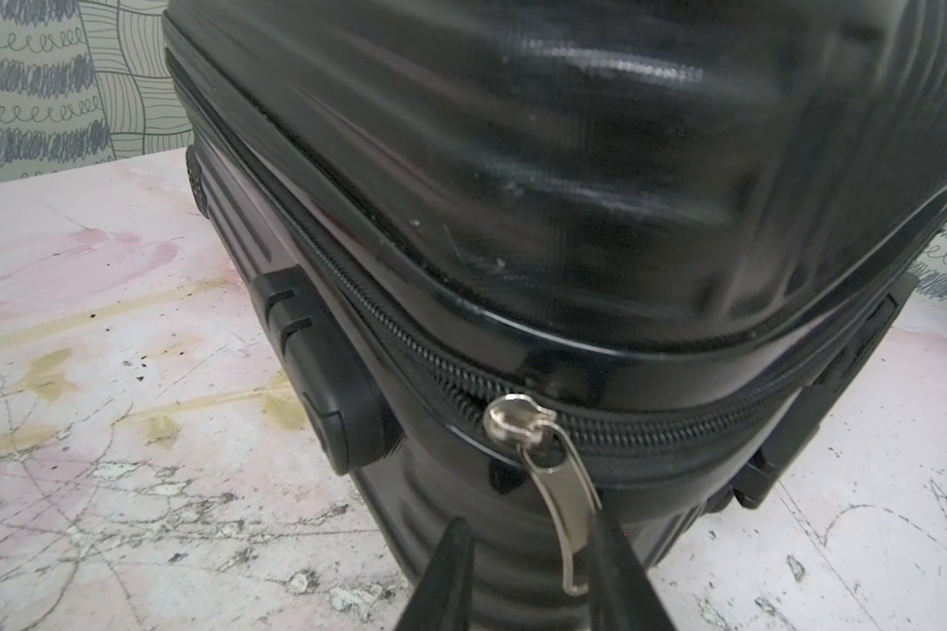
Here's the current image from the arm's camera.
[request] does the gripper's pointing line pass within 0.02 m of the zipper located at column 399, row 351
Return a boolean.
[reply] False
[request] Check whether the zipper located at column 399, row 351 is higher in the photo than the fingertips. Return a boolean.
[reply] True.
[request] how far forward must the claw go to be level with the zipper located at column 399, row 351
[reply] 3 cm.
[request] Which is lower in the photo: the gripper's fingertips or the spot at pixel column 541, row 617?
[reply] The spot at pixel column 541, row 617.
